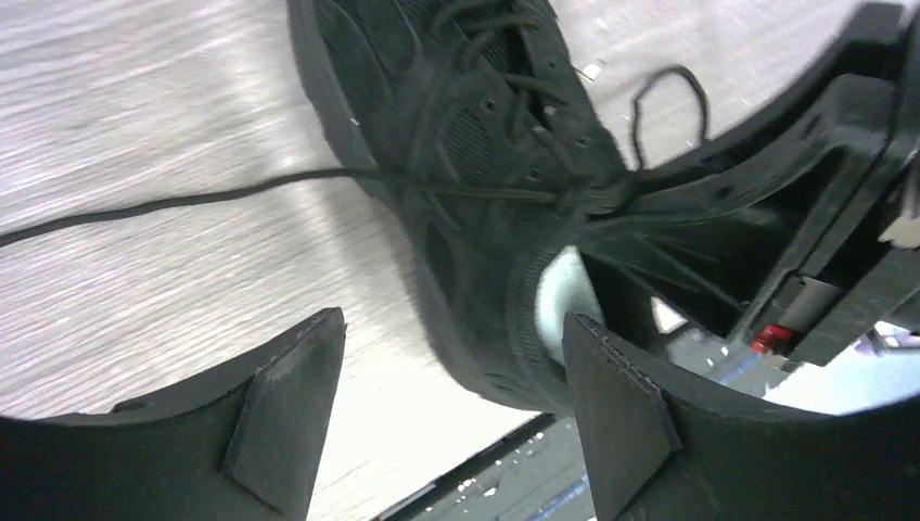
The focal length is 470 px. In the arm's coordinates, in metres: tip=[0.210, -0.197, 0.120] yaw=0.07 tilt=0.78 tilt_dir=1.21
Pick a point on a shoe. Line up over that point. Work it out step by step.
Shoe: at (448, 97)
Where the gripper would land: (374, 264)
Gap right in the image ≈ 0.010 m
Gap up in the image ≈ 0.072 m
Image right, in the arm's axes = (cos(yaw), sin(yaw)) = (cos(0.07), sin(0.07)) = (0.998, 0.070)
Image up, in the arm's axes = (-sin(yaw), cos(yaw)) = (-0.070, 0.998)
Move = gap right * image right + gap up * image up = 0.010 * (0.998, 0.070) + 0.072 * (-0.070, 0.998) = (0.005, 0.073) m
Target = tip + move = (0.210, -0.197) + (0.005, 0.073) = (0.215, -0.124) m
Length of the move = sqrt(0.005^2 + 0.073^2) = 0.073 m
Already lined up (within 0.02 m)? 0.073 >= 0.02, so no
